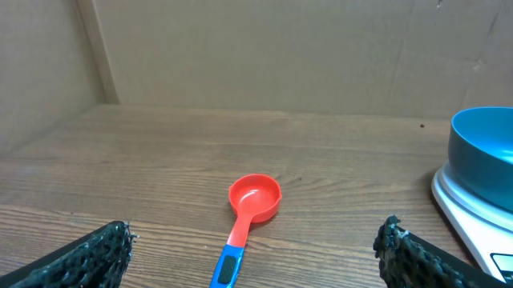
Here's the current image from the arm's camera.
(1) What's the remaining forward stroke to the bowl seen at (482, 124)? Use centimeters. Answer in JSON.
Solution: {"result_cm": 25.6}
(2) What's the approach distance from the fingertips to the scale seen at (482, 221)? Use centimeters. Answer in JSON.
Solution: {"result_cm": 14.4}
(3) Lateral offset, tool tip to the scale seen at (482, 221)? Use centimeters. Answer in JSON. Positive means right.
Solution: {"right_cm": 24.3}
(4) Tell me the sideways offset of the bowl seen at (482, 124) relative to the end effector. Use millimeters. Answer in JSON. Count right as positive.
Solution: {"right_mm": 304}
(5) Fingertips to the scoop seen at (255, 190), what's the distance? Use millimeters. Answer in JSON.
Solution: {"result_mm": 255}
